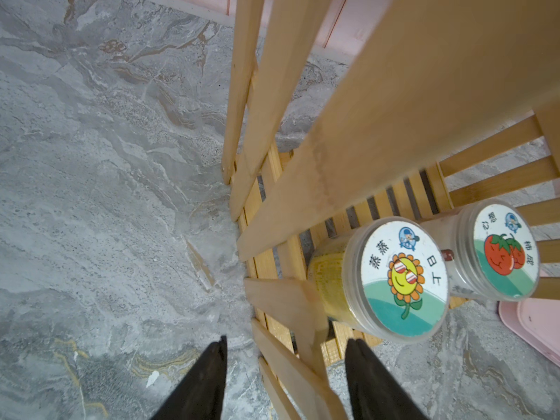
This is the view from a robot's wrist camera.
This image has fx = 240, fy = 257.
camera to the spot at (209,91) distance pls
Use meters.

approximately 0.273 meters

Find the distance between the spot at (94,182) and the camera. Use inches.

approximately 8.8 inches

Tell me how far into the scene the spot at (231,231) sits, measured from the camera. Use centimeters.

approximately 24.3 centimeters

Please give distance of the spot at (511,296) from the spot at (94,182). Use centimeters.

approximately 36.7 centimeters

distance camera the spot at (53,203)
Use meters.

approximately 0.211 meters

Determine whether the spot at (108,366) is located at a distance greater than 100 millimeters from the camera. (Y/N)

Y

